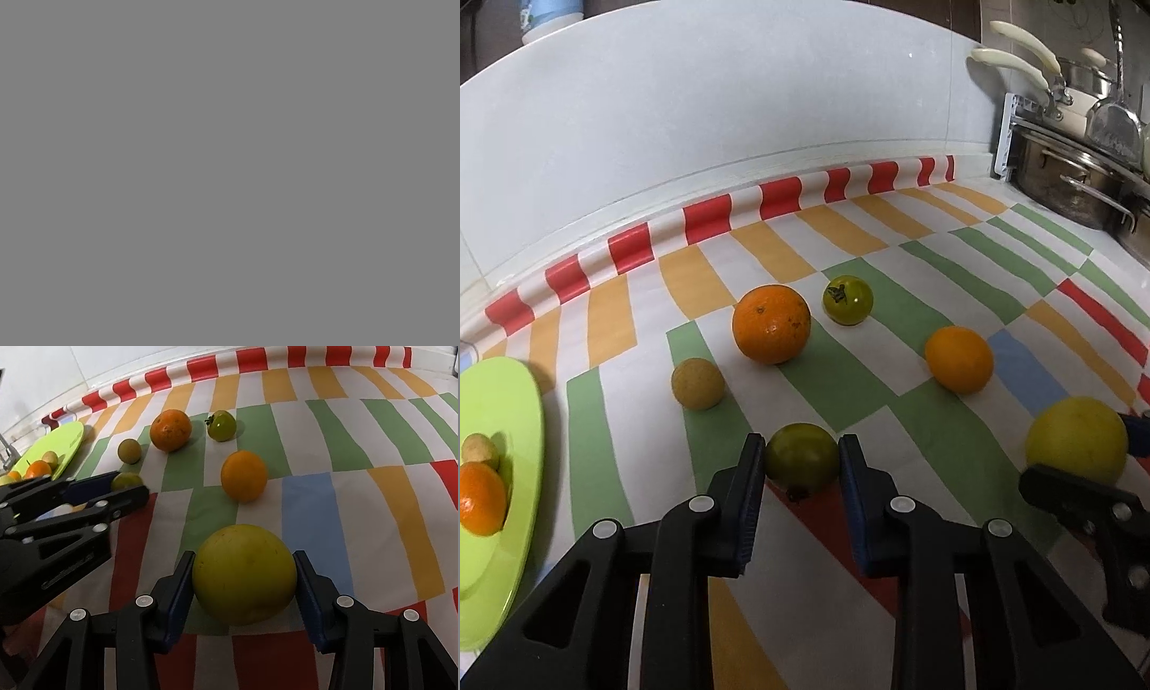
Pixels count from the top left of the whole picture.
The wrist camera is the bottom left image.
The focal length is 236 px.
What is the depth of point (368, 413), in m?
0.221
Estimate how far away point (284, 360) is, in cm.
30.8
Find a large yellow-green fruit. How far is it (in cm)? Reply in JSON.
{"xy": [245, 574], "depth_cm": 8.9}
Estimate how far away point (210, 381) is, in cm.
32.6
